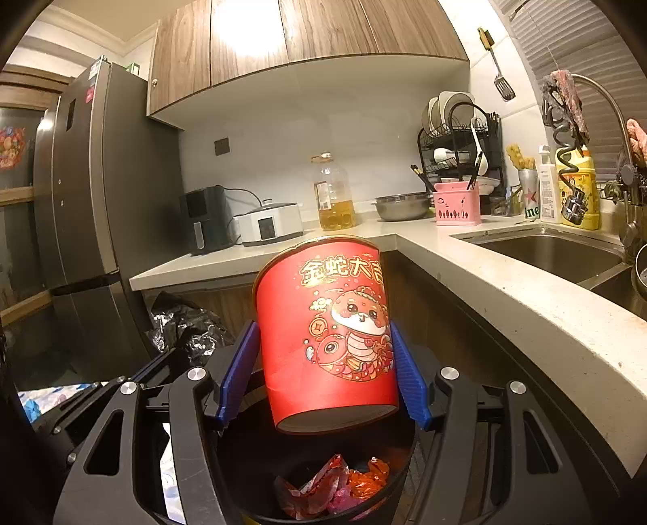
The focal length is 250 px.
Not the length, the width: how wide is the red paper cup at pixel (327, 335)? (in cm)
I'd say 5.8 cm.
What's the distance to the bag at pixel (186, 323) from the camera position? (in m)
About 0.157 m from the camera.
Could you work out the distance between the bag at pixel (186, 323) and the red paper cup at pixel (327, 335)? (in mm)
About 118 mm, straight-line.
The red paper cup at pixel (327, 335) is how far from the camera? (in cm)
Its depth is about 9.4 cm.
